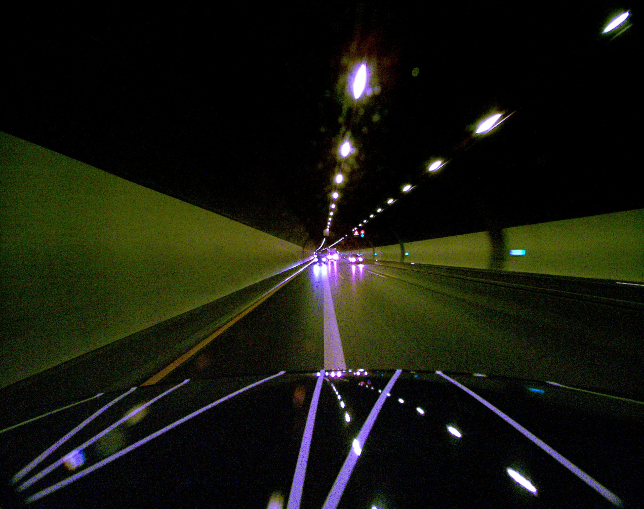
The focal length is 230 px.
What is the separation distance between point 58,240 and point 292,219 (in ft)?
55.3

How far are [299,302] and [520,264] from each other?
1528cm

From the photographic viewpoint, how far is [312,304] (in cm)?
769

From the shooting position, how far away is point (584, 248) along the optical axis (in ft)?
36.7

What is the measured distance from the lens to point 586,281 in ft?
35.7

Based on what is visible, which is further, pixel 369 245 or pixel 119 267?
pixel 369 245

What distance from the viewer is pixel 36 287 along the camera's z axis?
10.2 feet

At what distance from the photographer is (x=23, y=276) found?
296 centimetres

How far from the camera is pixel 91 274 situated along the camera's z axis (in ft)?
12.6

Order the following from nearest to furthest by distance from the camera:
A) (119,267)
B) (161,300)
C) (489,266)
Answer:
(119,267) → (161,300) → (489,266)

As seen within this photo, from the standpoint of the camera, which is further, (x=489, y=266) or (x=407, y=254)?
(x=407, y=254)

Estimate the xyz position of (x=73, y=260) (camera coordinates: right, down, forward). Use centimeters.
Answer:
(-395, 6, 358)

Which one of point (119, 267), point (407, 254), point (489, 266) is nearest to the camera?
point (119, 267)

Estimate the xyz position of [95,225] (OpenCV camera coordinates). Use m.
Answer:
(-3.94, -0.55, 3.92)

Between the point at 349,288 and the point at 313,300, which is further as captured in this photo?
the point at 349,288

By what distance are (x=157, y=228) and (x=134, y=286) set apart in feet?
4.82

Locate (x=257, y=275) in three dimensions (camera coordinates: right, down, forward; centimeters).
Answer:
(-374, 103, 1278)

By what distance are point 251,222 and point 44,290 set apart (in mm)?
8624

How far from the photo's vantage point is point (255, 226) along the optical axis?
40.5ft

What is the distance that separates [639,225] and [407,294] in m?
9.77

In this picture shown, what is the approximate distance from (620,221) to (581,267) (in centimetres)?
258

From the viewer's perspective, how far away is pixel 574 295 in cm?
668

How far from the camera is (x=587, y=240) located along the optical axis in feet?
36.1
